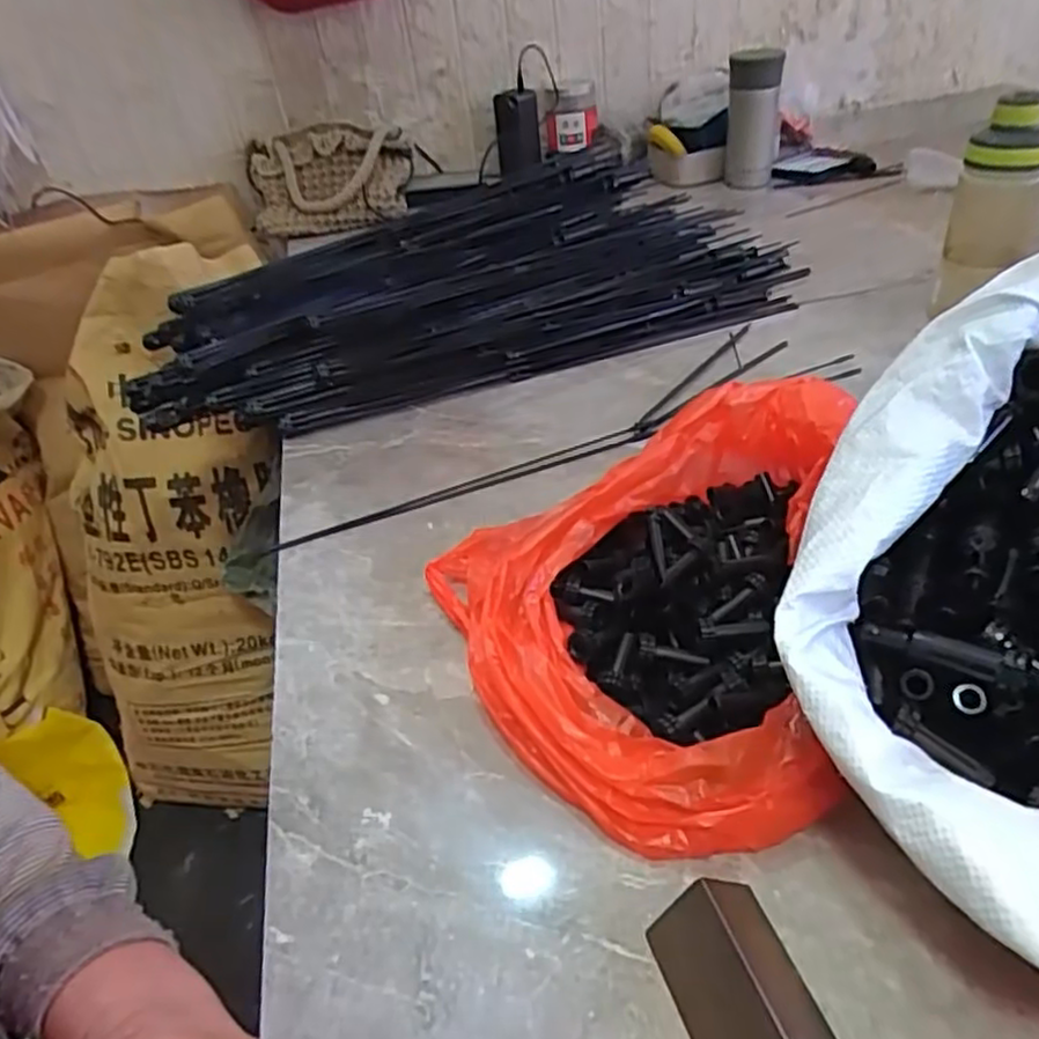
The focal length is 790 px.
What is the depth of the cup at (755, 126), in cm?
110.6
